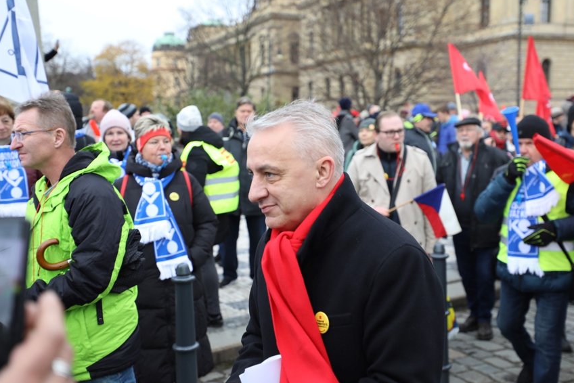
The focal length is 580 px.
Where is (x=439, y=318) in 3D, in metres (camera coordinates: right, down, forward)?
(0.52, 0.43, 1.95)

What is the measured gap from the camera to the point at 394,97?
990 inches

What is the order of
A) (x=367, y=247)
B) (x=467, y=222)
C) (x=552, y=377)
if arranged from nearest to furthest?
(x=367, y=247) < (x=552, y=377) < (x=467, y=222)

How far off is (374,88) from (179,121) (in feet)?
64.9

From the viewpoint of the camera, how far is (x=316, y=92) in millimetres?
35814

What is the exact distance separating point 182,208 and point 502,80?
35.9 m

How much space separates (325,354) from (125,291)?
1654 mm

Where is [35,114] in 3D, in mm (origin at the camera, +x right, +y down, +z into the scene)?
(-1351, -416, 3140)

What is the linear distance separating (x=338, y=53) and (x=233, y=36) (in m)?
21.3

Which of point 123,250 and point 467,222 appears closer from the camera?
point 123,250

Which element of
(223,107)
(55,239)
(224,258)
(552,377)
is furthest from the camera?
(223,107)

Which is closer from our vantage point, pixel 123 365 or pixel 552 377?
pixel 123 365

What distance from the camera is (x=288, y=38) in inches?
1556

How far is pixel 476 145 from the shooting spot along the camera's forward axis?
657 cm

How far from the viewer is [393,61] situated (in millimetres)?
25346

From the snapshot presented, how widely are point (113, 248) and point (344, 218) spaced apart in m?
1.43

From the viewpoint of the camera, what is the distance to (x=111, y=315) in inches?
123

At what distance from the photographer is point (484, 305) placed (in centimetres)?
626

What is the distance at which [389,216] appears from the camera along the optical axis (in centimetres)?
568

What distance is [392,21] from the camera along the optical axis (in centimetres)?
2380

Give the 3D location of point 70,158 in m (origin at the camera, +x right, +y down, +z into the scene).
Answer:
(-1.19, -0.18, 3.20)

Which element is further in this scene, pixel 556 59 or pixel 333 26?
pixel 556 59

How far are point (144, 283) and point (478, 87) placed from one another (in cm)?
517
